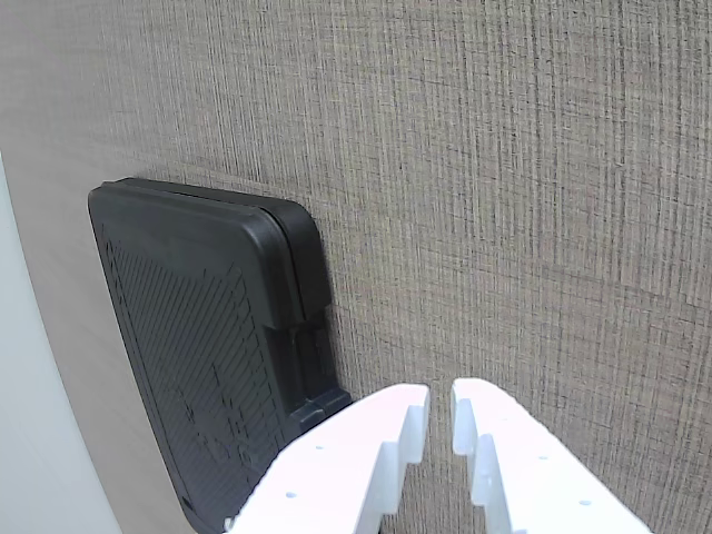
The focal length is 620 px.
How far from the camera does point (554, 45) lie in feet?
0.336

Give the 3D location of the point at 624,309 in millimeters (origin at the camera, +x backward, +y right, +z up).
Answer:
(-114, 44, -9)

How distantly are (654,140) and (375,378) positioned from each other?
10.3 centimetres

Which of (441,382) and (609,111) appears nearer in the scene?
(609,111)

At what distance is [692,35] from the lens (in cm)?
8.4

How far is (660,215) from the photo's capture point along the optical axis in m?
0.101

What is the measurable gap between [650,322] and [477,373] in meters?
0.048

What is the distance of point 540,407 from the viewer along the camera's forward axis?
13.6cm

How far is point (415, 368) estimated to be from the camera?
0.157 metres

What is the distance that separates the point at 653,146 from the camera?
0.097 metres

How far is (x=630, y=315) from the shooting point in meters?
0.113

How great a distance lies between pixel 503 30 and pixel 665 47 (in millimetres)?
33

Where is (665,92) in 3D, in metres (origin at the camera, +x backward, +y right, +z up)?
(-0.092, 0.046, 0.029)

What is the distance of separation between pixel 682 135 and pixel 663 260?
0.080 feet

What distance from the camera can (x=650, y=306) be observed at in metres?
0.109

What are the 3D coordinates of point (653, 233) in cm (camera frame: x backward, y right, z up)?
(-10.3, 4.6, 0.6)

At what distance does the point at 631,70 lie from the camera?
0.095m
